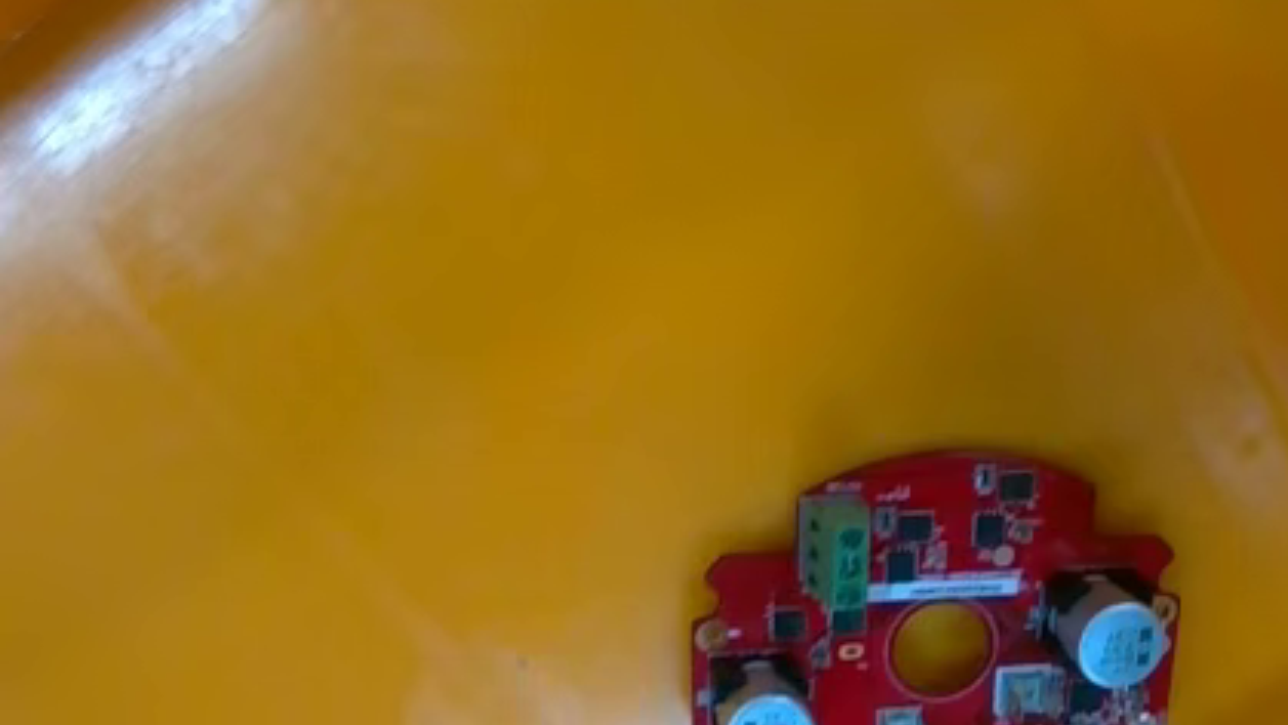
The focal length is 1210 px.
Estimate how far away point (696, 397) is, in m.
0.20
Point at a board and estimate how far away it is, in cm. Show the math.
Pixel: (939, 708)
Edge pixels: (693, 674), (1169, 674)
Size in pixels = 1169 - 693 = 476 px
Physical size ≈ 9.0 cm
Distance from the camera = focal length · physical size / size in pixels = 1210 · 9.0 / 476 = 22.9 cm
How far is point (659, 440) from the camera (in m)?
0.21
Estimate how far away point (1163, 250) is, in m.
0.20
